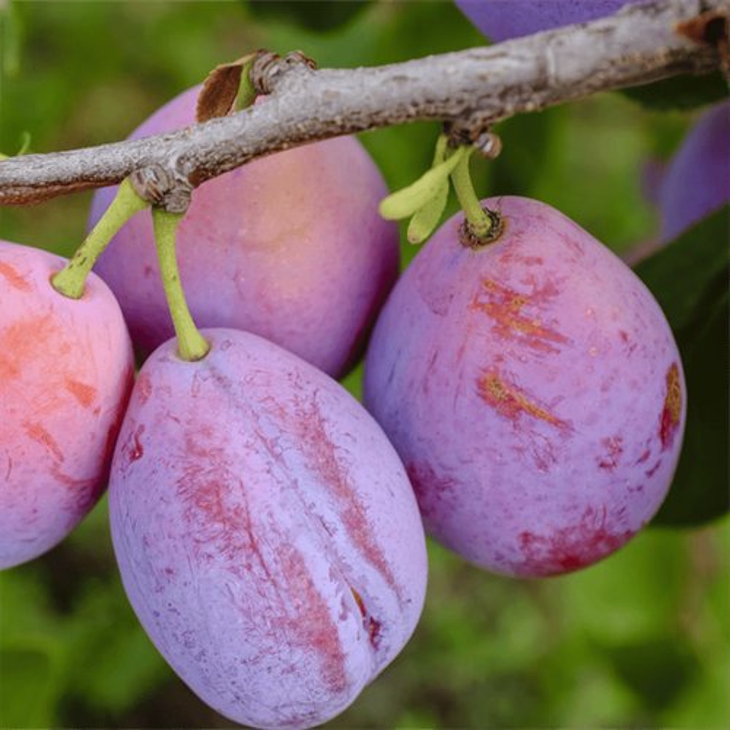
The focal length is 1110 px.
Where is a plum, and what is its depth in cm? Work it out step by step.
Position in the image: (527, 393)
Edges: (483, 203), (571, 568)
Size in pixels = sqrt((571 - 483)^2 + (568 - 203)^2) = 375 px
Physical size: about 4.7 cm
Distance = focal length * physical size / size in pixels = 1110 * 4.7 / 375 = 13.9 cm
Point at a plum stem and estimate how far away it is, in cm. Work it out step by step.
Position in the image: (174, 286)
Edges: (158, 208), (193, 361)
Size in pixels = sqrt((193 - 158)^2 + (361 - 208)^2) = 157 px
Physical size: about 1.9 cm
Distance = focal length * physical size / size in pixels = 1110 * 1.9 / 157 = 13.4 cm
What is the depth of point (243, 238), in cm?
14.4
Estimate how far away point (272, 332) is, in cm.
14.7
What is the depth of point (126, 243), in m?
0.15
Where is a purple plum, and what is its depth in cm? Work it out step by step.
Position in the image: (264, 530)
Edges: (203, 332), (329, 717)
Size in pixels = sqrt((329 - 203)^2 + (717 - 332)^2) = 405 px
Physical size: about 4.8 cm
Distance = focal length * physical size / size in pixels = 1110 * 4.8 / 405 = 13.2 cm
